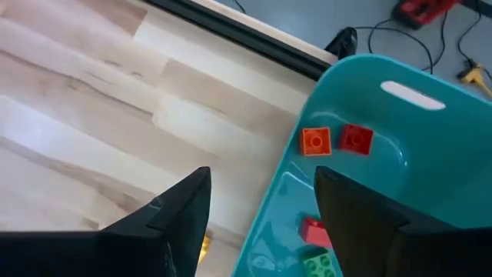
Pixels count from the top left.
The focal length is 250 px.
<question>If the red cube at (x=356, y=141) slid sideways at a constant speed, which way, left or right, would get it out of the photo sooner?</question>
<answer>Right</answer>
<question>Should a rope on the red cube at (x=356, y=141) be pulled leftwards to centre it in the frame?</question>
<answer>Yes</answer>
